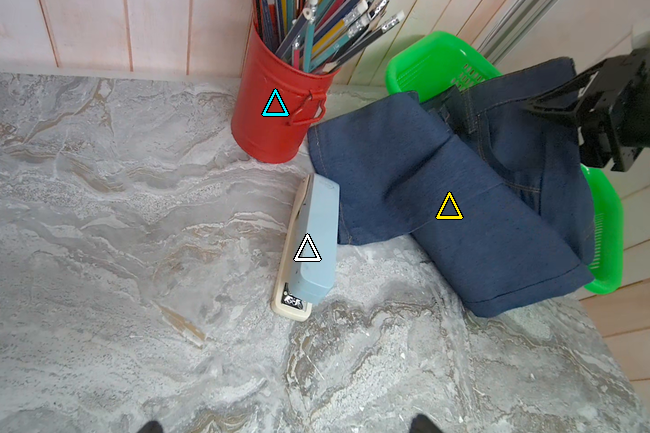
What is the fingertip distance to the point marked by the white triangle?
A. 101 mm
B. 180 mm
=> B
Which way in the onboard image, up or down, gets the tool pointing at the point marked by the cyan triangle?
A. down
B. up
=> B
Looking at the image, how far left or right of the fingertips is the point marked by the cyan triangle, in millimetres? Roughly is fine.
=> left: 11 mm
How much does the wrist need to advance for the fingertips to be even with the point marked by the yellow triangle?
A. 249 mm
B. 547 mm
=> A
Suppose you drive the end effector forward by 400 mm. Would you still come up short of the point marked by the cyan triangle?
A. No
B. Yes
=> A
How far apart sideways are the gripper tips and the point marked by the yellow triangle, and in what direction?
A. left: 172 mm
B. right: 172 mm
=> B
